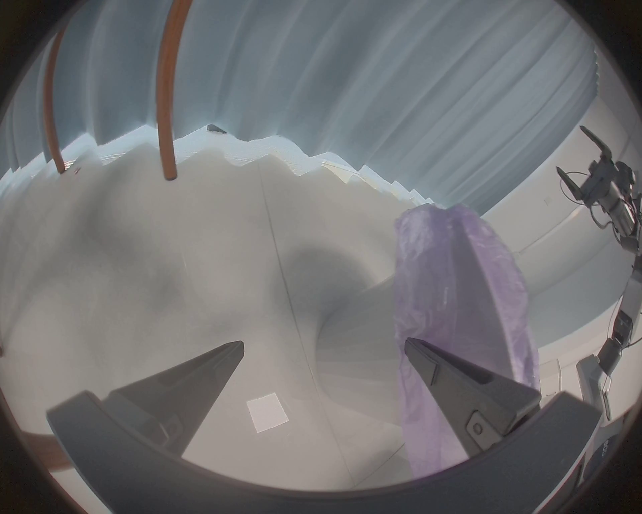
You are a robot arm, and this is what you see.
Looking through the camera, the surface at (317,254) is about 33.6 centimetres away.
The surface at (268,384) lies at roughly 18.4 centimetres from the camera.
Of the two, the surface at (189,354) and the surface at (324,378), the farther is the surface at (324,378).
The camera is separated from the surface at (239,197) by 31.6 centimetres.
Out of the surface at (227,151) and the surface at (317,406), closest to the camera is the surface at (317,406).
